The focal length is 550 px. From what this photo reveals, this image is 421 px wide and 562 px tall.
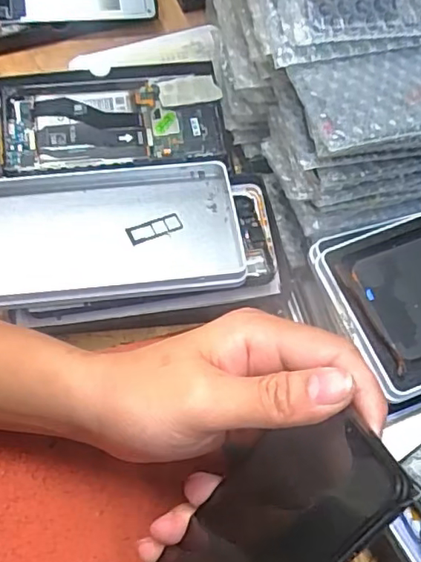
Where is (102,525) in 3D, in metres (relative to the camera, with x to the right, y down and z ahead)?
(-0.066, 0.148, 0.307)

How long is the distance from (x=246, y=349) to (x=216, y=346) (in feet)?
0.044

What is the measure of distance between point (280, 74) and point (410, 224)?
0.130 meters

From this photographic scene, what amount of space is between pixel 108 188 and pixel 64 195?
3.2 centimetres

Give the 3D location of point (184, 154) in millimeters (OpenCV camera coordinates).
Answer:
(-21, -90, 426)

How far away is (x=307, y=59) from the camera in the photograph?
0.345 m

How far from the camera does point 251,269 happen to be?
385 mm

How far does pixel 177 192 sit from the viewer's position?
0.414 meters

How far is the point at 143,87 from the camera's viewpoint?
1.453ft

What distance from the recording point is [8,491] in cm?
31.2

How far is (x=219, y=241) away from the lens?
39.1 centimetres

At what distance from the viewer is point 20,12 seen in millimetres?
525

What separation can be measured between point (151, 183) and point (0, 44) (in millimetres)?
215

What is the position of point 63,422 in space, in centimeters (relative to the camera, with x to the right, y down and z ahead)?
(-7.4, 7.2, 26.1)

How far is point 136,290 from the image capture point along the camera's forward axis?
35.1 cm

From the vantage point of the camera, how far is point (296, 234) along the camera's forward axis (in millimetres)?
420

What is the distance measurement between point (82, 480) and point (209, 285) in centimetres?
14.7
